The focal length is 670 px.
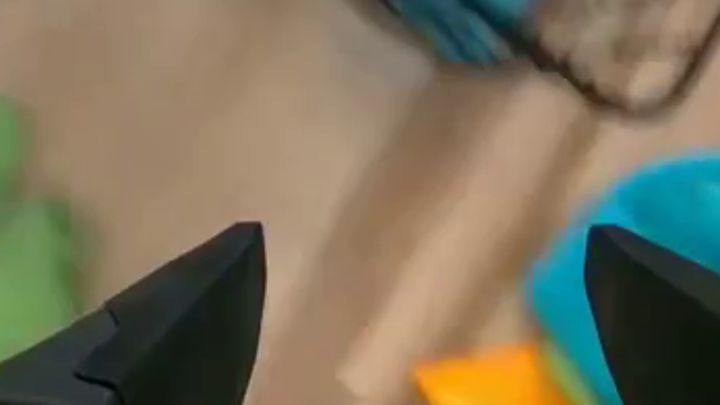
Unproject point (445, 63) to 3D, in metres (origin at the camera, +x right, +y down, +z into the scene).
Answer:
(0.038, -0.061, 0.290)

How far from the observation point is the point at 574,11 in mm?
304

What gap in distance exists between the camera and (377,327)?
29.1 centimetres

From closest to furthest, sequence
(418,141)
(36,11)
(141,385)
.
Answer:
(141,385) → (36,11) → (418,141)

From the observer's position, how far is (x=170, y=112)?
262 millimetres

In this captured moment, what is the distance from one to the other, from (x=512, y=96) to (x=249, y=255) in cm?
22.8

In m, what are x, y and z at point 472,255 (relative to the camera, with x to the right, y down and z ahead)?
(0.050, 0.023, 0.298)

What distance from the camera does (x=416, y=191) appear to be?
29.0 cm

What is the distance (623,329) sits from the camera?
0.094 metres

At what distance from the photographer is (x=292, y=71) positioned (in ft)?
0.895

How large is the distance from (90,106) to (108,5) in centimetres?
4.0

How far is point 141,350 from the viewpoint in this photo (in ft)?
0.217

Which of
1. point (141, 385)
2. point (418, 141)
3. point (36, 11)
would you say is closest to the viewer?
point (141, 385)

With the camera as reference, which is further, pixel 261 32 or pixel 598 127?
pixel 598 127

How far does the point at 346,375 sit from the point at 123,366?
0.236 metres

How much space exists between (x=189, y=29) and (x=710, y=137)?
0.254 m

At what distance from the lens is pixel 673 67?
320 mm

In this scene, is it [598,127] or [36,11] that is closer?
[36,11]

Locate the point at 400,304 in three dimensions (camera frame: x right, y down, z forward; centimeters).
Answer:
(1.7, 4.3, 29.2)

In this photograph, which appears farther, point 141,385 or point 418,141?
point 418,141

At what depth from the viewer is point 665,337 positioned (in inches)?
3.33

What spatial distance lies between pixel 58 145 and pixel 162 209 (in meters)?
0.045

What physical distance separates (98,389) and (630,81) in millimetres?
306
